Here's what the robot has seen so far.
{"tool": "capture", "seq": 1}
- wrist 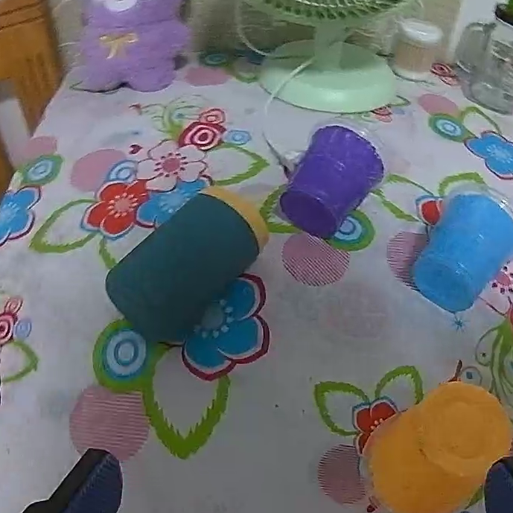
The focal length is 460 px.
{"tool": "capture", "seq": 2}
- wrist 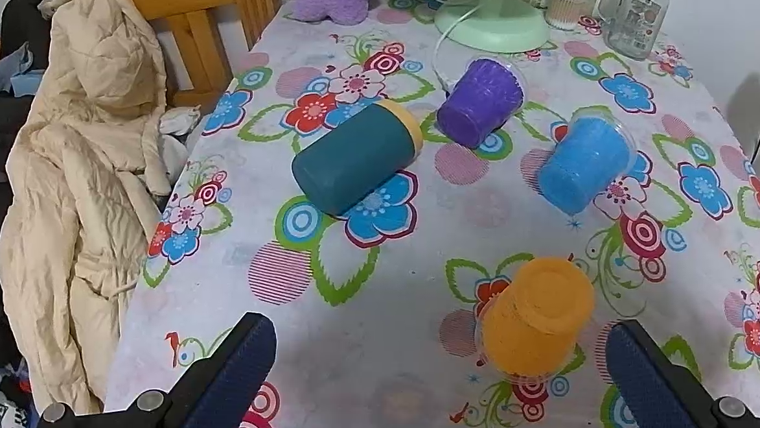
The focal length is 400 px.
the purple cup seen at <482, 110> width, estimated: 6.3 cm.
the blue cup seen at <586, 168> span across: 6.0 cm.
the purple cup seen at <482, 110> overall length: 9.1 cm.
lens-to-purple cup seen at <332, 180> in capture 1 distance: 33.3 cm.
